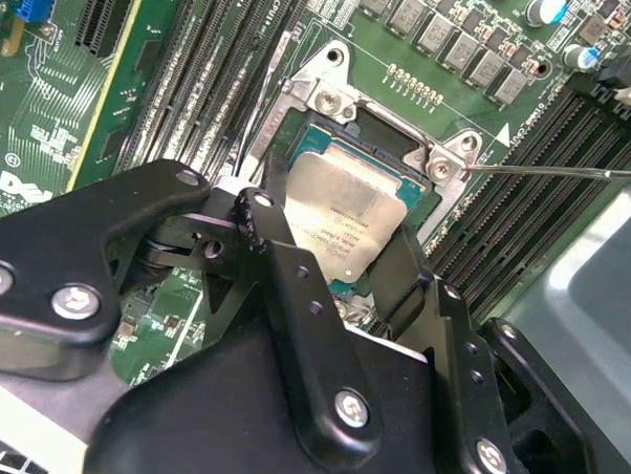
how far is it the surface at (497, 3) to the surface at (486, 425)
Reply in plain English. Straight line: 123 mm.
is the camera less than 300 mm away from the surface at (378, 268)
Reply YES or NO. YES
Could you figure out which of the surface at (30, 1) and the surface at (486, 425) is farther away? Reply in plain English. The surface at (30, 1) is more distant.
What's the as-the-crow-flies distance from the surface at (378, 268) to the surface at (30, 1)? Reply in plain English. Just about 135 mm.
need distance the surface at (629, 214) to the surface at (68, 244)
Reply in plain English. It's about 184 mm.
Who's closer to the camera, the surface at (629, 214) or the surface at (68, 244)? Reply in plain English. Looks like the surface at (68, 244).
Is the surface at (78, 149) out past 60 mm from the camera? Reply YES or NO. YES
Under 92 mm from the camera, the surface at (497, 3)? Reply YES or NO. NO
